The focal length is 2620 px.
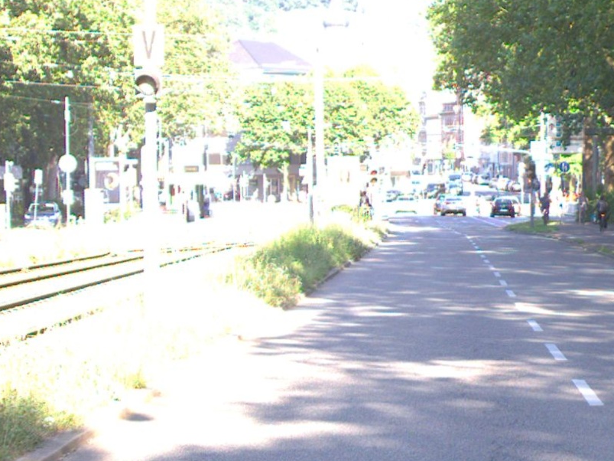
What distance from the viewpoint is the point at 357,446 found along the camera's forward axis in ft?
56.1

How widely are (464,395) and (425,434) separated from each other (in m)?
3.75

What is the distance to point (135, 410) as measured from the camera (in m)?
18.9

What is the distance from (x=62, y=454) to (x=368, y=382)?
301 inches

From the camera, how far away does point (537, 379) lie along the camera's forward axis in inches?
939

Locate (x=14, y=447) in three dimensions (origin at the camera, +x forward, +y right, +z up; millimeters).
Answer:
(15056, -1664, -1230)

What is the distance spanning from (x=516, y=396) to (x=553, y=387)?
3.79 ft

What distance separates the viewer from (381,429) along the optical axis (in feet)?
60.1

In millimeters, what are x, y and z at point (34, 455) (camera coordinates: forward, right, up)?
(15136, -1562, -1280)

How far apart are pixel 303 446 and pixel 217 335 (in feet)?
30.5

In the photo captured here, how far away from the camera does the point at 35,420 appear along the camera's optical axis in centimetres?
1585

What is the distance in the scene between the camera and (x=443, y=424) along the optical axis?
733 inches

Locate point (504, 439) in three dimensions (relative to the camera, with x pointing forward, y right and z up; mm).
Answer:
(17650, 1332, -1400)

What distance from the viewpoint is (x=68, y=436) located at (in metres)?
16.1

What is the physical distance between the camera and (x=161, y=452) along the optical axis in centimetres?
1642

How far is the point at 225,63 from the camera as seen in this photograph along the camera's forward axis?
87.0 feet
